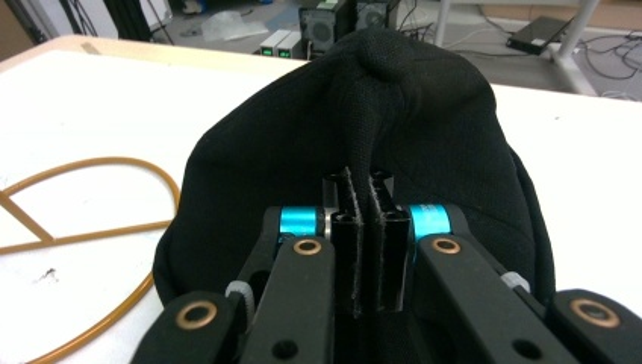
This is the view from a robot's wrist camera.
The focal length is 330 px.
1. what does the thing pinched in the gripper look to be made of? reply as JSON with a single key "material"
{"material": "fabric"}
2. Is it the black hat located at x=364, y=137 or point x=586, y=225 that's farther from the camera?
point x=586, y=225
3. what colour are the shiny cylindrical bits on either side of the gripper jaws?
They're a bright metallic blue.
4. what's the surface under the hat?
a white tabletop
